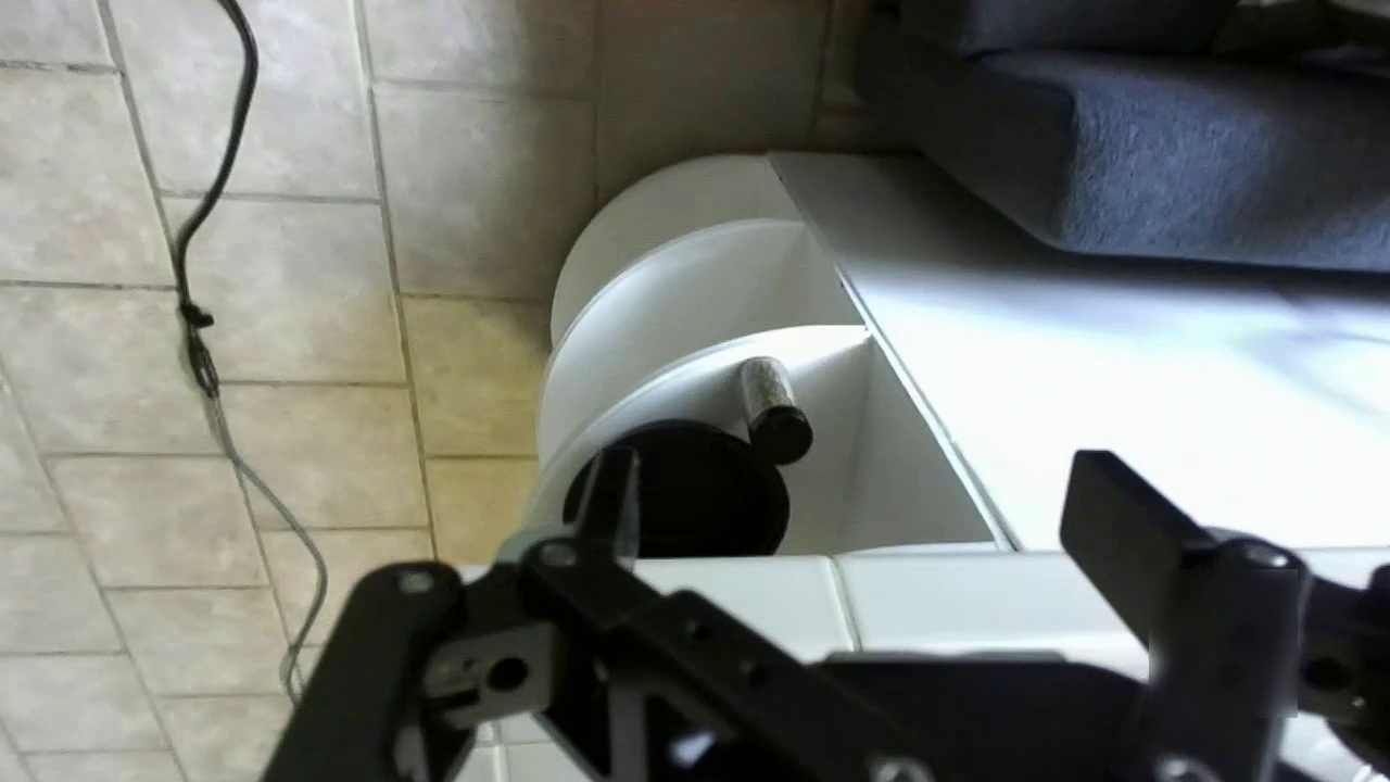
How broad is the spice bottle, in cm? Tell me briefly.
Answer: Best guess: 3.8 cm.
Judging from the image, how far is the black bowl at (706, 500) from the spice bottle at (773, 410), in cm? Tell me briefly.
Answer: Around 16.1 cm, point to point.
